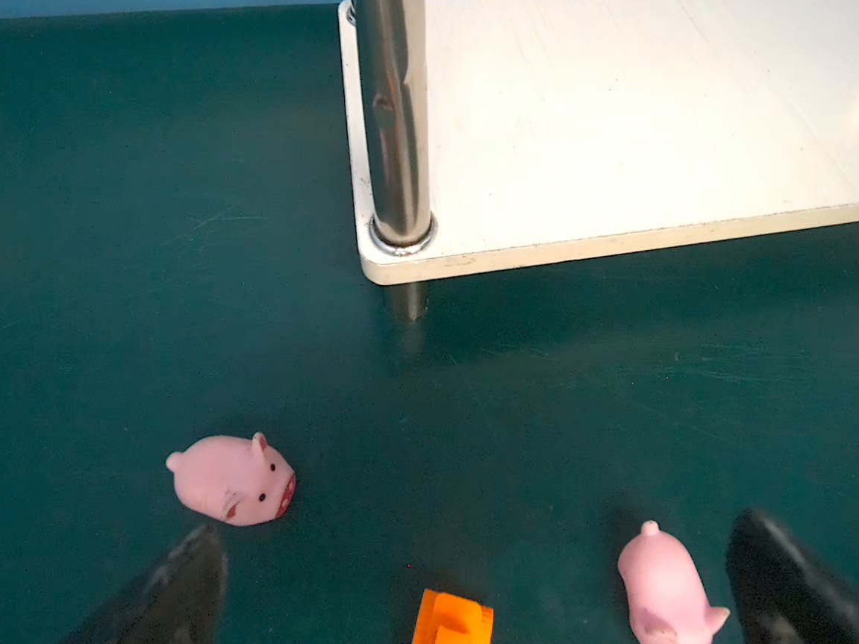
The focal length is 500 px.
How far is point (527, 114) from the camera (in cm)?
27.5
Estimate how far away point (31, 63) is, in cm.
35.8
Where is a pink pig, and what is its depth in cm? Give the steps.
Location: (674, 616)
Endpoints: (629, 619), (697, 572)
Size in the image = √((697 - 629)² + (619 - 572)²) = 83 px
Physical size ≈ 3.2 cm
Distance = focal length × physical size / size in the image = 500 × 3.2 / 83 = 19.3 cm
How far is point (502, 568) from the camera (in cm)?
21.7
